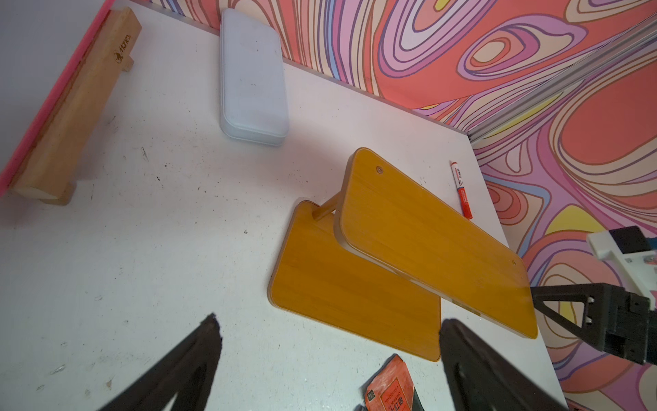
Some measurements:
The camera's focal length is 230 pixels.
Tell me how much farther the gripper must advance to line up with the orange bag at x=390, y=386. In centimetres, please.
Around 10.4 cm to go.
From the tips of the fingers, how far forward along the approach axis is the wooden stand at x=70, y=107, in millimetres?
131 mm or so.
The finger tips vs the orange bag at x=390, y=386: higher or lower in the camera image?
In the camera image, the finger tips appear higher than the orange bag at x=390, y=386.
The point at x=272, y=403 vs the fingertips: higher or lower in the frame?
In the frame, the point at x=272, y=403 appears lower than the fingertips.
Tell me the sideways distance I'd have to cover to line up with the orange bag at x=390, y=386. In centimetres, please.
7.9 cm right or so.
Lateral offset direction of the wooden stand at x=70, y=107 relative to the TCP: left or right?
Easy: left.
